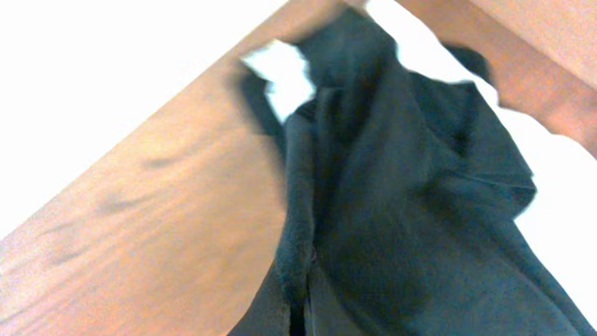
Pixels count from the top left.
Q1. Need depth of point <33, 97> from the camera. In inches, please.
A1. Approx. 12 inches.

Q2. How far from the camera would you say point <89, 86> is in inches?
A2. Approx. 13 inches.

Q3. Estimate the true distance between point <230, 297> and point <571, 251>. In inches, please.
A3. Approx. 11 inches.

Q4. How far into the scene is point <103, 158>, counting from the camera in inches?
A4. Approx. 16 inches.

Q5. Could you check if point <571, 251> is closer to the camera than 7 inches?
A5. No.

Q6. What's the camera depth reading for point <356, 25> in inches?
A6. Approx. 13 inches.

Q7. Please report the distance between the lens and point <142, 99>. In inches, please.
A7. Approx. 15 inches.

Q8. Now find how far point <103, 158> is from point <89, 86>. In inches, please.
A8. Approx. 4 inches.

